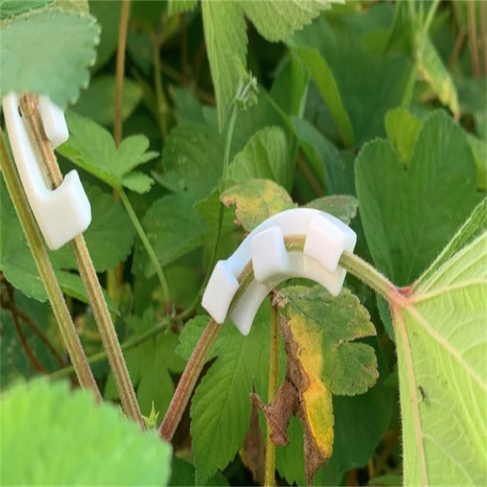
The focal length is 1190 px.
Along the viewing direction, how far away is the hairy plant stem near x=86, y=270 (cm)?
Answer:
Roughly 28 cm.
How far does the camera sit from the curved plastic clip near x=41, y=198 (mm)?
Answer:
Roughly 275 mm.
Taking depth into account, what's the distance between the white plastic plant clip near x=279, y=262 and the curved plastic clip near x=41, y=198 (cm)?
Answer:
My estimate is 6 cm.
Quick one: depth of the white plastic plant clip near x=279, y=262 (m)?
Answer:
Close to 0.28 m.
